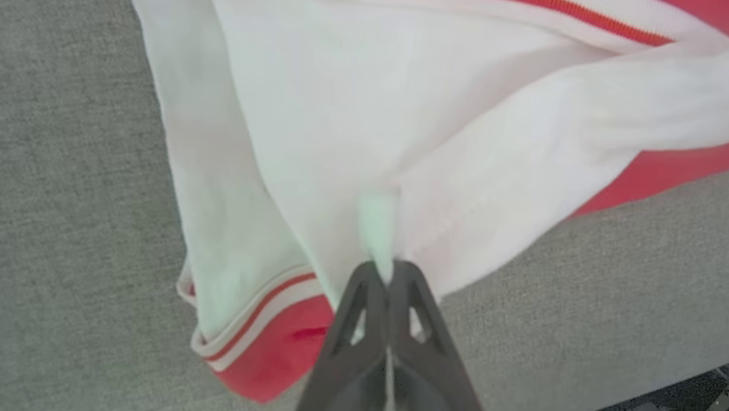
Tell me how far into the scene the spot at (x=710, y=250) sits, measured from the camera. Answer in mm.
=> 195 mm
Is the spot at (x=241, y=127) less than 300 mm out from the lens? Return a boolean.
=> True
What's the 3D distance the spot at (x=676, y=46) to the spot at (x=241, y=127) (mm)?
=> 132 mm
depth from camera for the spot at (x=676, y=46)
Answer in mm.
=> 147 mm
